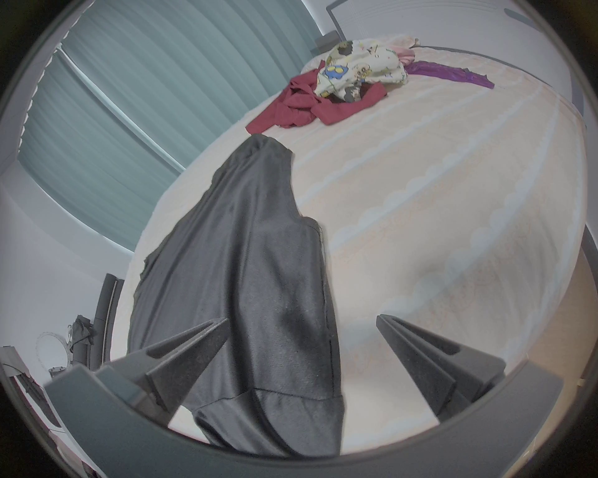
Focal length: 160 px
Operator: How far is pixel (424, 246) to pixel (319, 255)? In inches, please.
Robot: 3.4
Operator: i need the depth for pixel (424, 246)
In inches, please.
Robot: 4.1
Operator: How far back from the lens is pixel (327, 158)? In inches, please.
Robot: 8.3
